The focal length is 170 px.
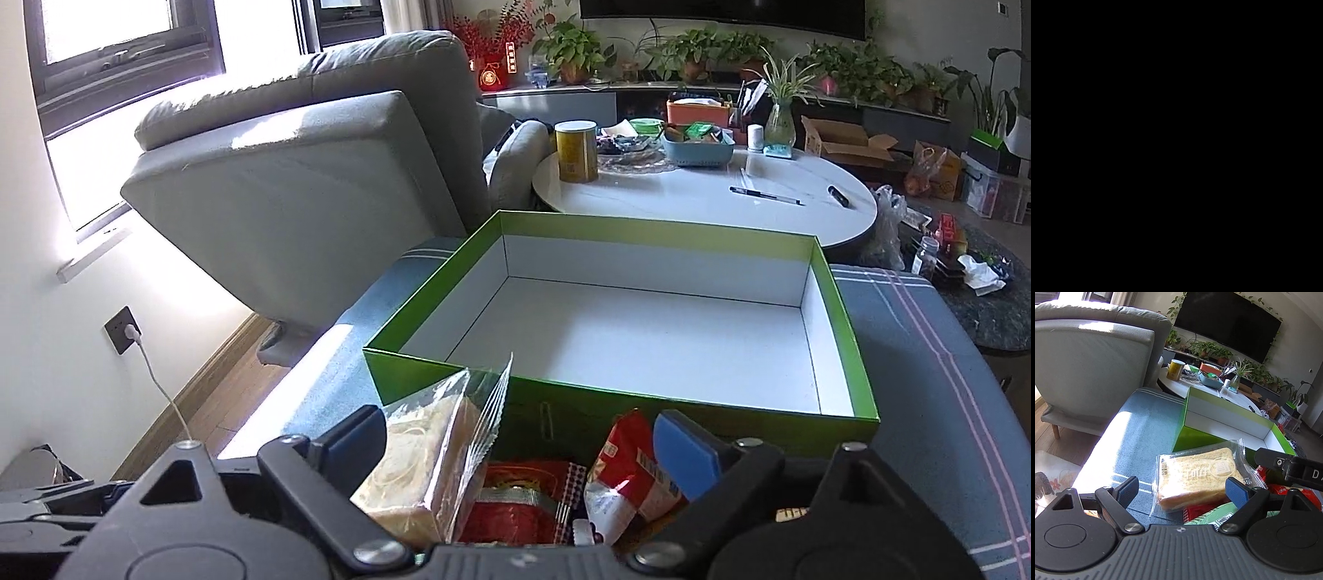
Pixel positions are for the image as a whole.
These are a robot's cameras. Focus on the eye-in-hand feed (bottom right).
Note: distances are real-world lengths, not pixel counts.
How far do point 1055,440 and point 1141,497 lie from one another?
0.92 metres

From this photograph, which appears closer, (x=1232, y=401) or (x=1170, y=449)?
(x=1170, y=449)

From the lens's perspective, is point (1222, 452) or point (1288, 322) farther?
point (1288, 322)

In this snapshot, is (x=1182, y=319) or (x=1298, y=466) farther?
(x=1182, y=319)

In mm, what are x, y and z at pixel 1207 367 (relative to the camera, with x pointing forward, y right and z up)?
(1243, 227, 551)

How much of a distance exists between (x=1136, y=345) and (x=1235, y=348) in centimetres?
242.0

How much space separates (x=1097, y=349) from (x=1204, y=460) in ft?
1.44

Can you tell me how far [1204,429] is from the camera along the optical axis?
0.39 metres

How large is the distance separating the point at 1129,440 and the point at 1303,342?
3537 millimetres

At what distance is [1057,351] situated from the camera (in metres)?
0.38

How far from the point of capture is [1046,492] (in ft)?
1.76

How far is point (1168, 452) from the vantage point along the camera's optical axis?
0.949 ft

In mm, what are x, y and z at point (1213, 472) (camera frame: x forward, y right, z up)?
(204, 43, -46)

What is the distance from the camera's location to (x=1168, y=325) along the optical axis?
0.48 metres

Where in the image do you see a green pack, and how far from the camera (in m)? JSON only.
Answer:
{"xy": [1209, 515], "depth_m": 0.154}

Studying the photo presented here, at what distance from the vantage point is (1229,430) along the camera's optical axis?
43.1 cm

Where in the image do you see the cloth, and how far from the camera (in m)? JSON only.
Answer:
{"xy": [1136, 429], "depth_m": 0.311}

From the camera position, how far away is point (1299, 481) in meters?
0.10

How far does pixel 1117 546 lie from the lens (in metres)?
0.05
